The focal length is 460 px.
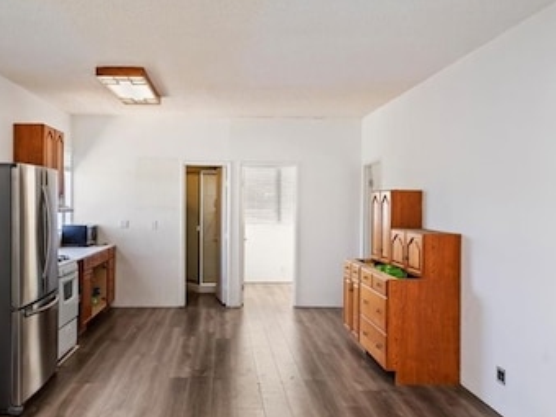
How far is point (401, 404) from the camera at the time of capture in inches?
137

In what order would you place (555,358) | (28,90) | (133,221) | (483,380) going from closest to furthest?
1. (555,358)
2. (483,380)
3. (28,90)
4. (133,221)

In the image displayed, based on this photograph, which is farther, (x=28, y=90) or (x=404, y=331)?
(x=28, y=90)

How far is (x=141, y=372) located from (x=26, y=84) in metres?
2.96

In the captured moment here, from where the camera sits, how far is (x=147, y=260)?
6.11 meters

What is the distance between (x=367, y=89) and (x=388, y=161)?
1015mm

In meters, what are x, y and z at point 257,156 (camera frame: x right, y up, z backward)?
(-0.31, 0.71, -6.26)

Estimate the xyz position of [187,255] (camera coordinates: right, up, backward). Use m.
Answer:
(-1.48, -0.75, -7.29)

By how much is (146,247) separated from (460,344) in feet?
13.0

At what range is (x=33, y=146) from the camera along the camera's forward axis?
4239 mm

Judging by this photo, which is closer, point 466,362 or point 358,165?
point 466,362

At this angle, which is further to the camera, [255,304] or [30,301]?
[255,304]

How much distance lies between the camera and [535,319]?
118 inches

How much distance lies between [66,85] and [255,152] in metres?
2.64

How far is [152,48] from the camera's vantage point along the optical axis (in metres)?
3.32

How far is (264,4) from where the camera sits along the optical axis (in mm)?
2619

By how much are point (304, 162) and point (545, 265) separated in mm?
3798

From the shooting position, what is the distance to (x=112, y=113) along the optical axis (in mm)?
5817

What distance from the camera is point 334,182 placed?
642 centimetres

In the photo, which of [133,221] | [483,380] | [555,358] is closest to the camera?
[555,358]

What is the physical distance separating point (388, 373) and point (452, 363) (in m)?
0.52

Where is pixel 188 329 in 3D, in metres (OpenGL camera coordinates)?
(-1.04, -1.37, -5.18)

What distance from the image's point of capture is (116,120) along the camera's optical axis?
6013 millimetres
